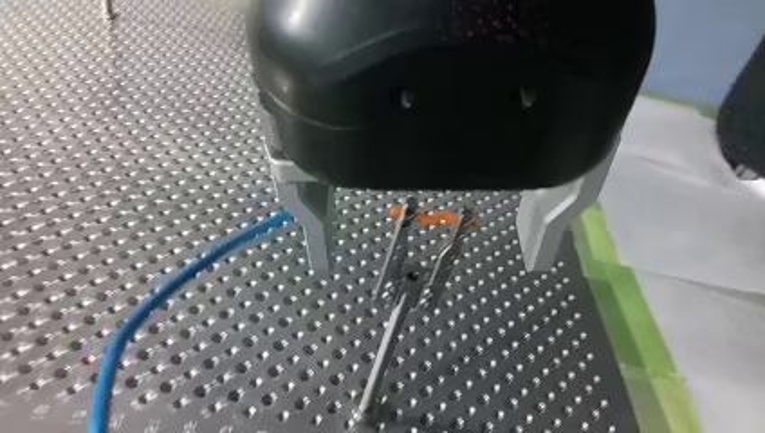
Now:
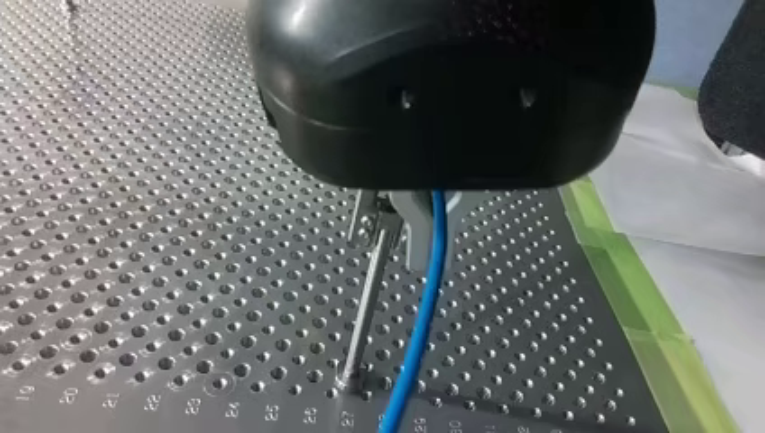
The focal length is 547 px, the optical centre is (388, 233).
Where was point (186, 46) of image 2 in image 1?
[220, 59]
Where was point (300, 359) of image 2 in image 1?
[320, 390]
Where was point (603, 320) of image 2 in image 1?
[602, 356]
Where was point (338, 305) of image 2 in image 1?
[357, 336]
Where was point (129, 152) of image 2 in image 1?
[167, 175]
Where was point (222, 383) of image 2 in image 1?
[251, 411]
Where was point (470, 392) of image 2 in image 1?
[473, 426]
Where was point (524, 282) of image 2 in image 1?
[530, 316]
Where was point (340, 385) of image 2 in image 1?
[355, 417]
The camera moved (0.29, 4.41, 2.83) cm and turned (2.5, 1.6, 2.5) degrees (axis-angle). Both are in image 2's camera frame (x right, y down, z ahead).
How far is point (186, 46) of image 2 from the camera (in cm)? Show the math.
Match in image 1: (220, 59)
Lens distortion: small
With the camera's turn undone = (220, 59) rotated by (-2.5, -1.6, -2.5) degrees = (198, 91)
Shift in y = 91 - 46 = 45 px
Pixels from centre = 91 - 233 = -142 px
Depth = (focal length × move down - pixels from centre × move ahead) / shift = (547 × 4.41 - (-142) × 2.83) / 45 = (2412.27 - (-401.86)) / 45 = 2814.13 / 45 = 62.5 cm
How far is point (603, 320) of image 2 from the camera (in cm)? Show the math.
Match in image 1: (602, 356)
Lens distortion: small
With the camera's turn undone = (602, 356) rotated by (-2.5, -1.6, -2.5) degrees = (592, 371)
Shift in y = 371 - 320 = 51 px
Pixels from centre = 371 - 233 = 138 px
Depth = (focal length × move down - pixels from centre × move ahead) / shift = (547 × 4.41 - 138 × 2.83) / 51 = (2412.27 - 390.54) / 51 = 2021.73 / 51 = 39.6 cm
